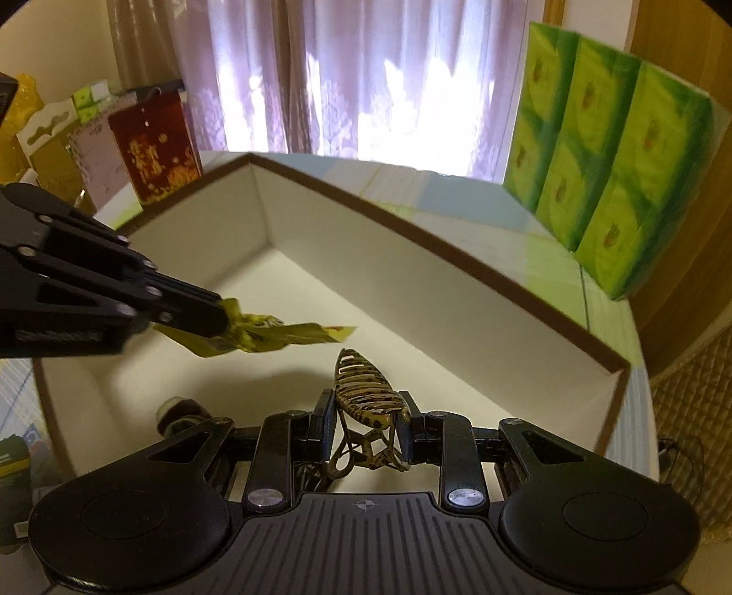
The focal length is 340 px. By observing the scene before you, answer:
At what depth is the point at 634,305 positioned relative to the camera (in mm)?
552

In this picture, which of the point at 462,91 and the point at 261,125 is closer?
the point at 462,91

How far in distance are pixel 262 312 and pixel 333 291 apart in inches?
2.80

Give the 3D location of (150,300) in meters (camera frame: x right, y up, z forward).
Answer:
(-0.085, 0.006, 0.116)

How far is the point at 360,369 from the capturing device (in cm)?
13.4

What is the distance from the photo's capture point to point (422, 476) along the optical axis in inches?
8.78

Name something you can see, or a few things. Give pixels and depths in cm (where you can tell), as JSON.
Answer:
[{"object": "red-brown box", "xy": [154, 150], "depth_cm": 36.0}, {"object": "box floor", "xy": [320, 298], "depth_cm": 32.3}, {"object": "packet", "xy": [275, 338]}]

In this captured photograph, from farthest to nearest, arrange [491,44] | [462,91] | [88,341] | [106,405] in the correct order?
[462,91], [491,44], [106,405], [88,341]

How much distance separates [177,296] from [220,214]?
0.194m

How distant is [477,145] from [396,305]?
47.51 inches

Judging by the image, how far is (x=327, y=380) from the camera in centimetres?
27.1

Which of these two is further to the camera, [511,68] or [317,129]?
[317,129]

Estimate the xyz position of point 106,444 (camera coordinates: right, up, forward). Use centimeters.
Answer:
(-21.3, -10.5, 20.7)

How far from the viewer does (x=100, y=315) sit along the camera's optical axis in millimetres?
89

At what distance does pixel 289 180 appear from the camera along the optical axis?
26.3 cm

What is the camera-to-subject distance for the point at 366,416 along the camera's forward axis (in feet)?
0.363

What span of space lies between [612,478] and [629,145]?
34.2 cm

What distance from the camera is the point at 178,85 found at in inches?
42.71
